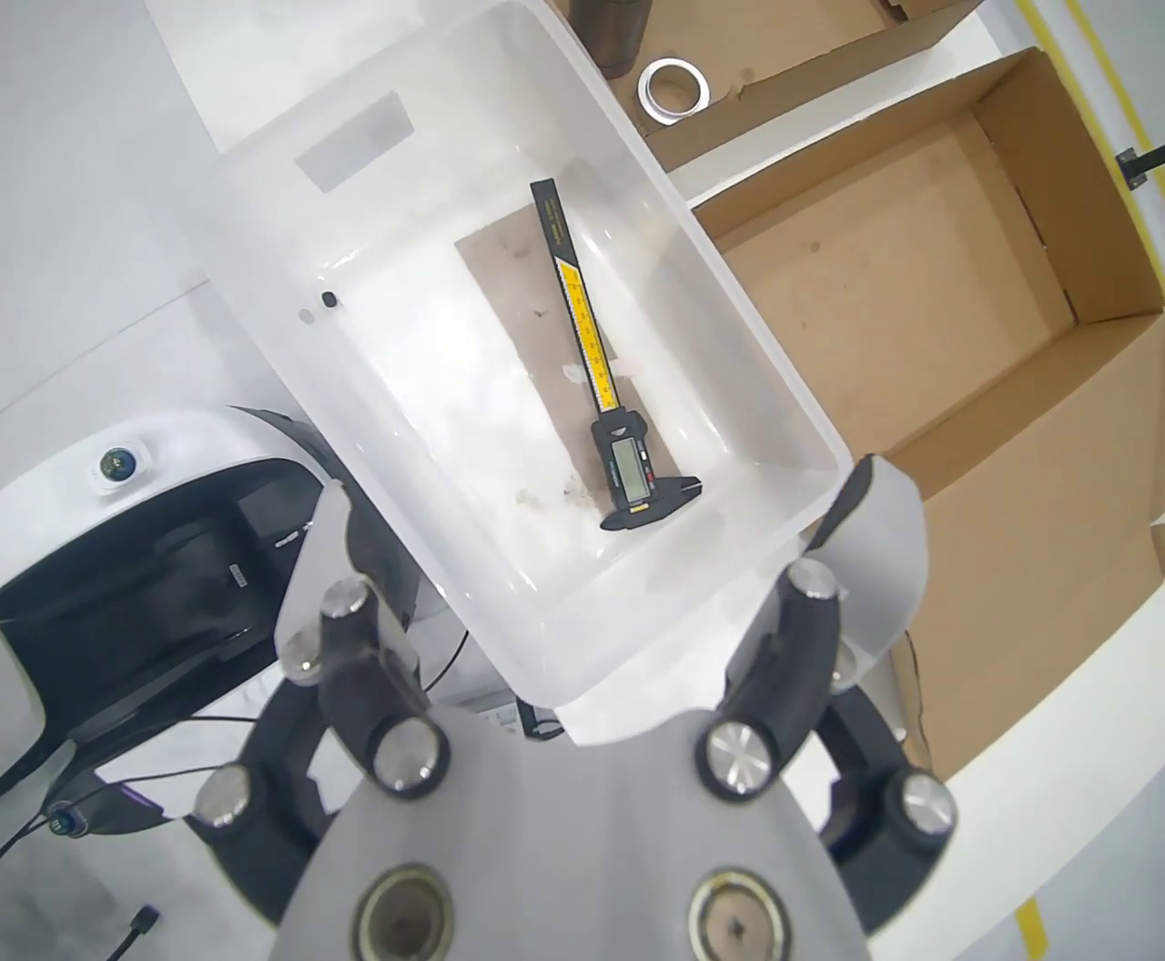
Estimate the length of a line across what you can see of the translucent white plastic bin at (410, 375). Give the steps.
True size ≈ 29.1 cm
Opposite edges: (338, 81), (703, 602)
Apparent size = √((703 − 338)² + (602 − 81)²) = 636 px
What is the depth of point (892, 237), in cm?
31.2
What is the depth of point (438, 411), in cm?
28.5
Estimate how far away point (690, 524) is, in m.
0.30
